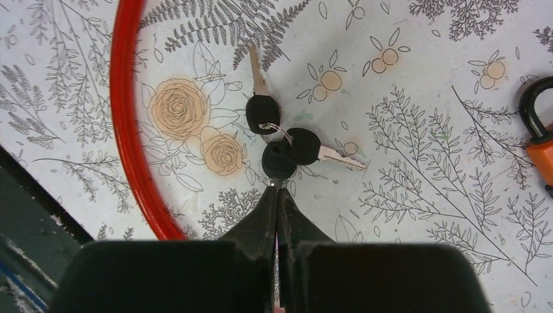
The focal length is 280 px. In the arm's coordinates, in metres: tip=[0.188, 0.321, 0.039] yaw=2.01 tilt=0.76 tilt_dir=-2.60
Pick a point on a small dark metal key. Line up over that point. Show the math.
Small dark metal key: at (261, 107)
Where the gripper would land: (282, 183)
Error right in the picture: about -0.012 m
Error up in the picture: about 0.047 m
Picture right, in the arm's axes = (cos(yaw), sin(yaw)) = (cos(2.01), sin(2.01)) = (-0.425, 0.905)
Picture up, in the arm's axes = (-sin(yaw), cos(yaw)) = (-0.905, -0.425)
Move = error right * picture right + error up * picture up = -0.012 * (-0.425, 0.905) + 0.047 * (-0.905, -0.425) = (-0.037, -0.031) m
Target = tip + move = (0.188, 0.321) + (-0.037, -0.031) = (0.151, 0.290) m
Length of the move = sqrt((-0.037)^2 + (-0.031)^2) = 0.048 m
Lined up to begin with (within 0.02 m)? 0.048 >= 0.02, so no
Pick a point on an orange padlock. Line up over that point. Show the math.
Orange padlock: at (540, 147)
Where the gripper would land: (282, 183)
Error right in the picture: about 0.143 m
Error up in the picture: about 0.023 m
Picture right, in the arm's axes = (cos(yaw), sin(yaw)) = (cos(2.01), sin(2.01)) = (-0.425, 0.905)
Picture up, in the arm's axes = (-sin(yaw), cos(yaw)) = (-0.905, -0.425)
Move = error right * picture right + error up * picture up = 0.143 * (-0.425, 0.905) + 0.023 * (-0.905, -0.425) = (-0.082, 0.120) m
Target = tip + move = (0.188, 0.321) + (-0.082, 0.120) = (0.106, 0.441) m
Length of the move = sqrt((-0.082)^2 + 0.120^2) = 0.145 m
Lined up to begin with (within 0.02 m)? 0.145 >= 0.02, so no
